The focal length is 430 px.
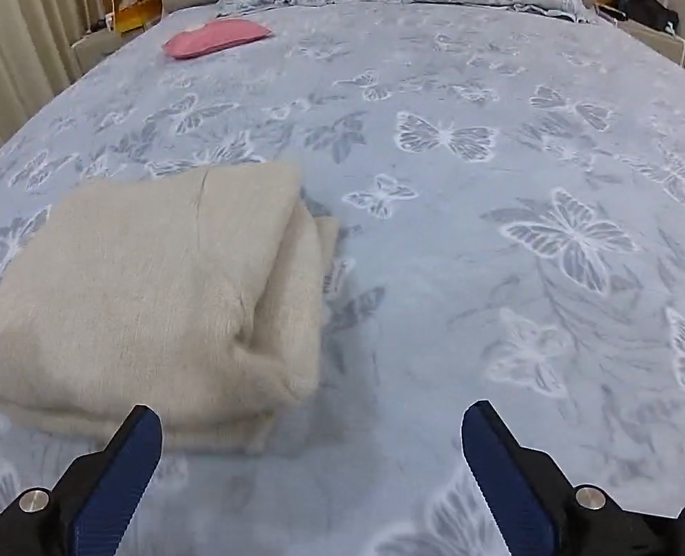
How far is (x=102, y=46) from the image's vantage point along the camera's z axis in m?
1.565

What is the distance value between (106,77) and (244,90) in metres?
0.504

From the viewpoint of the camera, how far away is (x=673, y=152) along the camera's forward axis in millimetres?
489

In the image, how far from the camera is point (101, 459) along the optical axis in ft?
0.261

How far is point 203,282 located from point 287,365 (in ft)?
0.239

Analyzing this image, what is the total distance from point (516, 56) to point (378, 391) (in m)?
0.795

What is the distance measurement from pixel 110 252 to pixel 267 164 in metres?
0.153

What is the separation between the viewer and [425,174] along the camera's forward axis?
17.42 inches

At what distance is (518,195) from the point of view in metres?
0.410

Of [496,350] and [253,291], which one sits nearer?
[253,291]

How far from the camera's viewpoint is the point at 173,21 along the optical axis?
4.259 feet

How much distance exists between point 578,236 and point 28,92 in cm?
191.7

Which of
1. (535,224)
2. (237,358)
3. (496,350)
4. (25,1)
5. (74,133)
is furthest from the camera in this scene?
(25,1)

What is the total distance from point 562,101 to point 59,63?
1.967 m

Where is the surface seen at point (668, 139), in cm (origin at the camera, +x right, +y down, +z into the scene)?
(51.8, -22.3, 51.8)

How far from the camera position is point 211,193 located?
335 mm

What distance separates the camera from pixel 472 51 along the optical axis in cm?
77.5

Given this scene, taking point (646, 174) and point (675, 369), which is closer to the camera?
point (675, 369)

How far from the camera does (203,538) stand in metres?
0.207

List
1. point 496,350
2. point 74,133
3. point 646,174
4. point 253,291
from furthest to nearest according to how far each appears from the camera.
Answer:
point 74,133 > point 646,174 > point 496,350 > point 253,291

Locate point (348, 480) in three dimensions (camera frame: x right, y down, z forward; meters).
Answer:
(0.005, 0.116, 0.231)

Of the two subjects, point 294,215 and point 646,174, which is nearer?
point 294,215

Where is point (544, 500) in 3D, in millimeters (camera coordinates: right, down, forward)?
(41, 43, 71)
